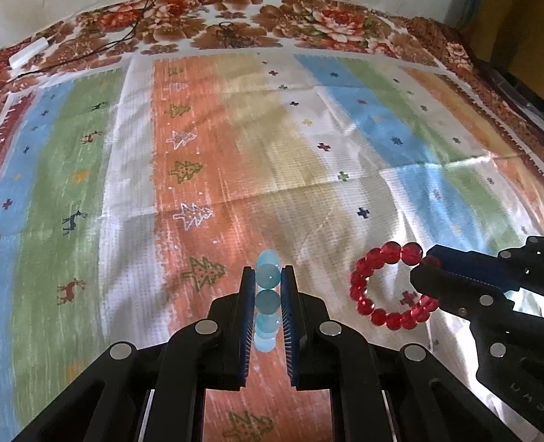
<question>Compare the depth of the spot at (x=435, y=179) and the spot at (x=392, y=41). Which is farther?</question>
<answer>the spot at (x=392, y=41)</answer>
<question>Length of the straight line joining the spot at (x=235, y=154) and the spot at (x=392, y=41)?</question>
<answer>78.3 cm</answer>
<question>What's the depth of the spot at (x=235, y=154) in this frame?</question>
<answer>34.6 cm</answer>
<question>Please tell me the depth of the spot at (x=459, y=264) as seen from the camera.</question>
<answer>11.9 cm</answer>
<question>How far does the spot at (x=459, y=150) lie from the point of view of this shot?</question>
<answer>43.9 cm</answer>
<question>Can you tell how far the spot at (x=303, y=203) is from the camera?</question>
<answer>31.1 cm</answer>
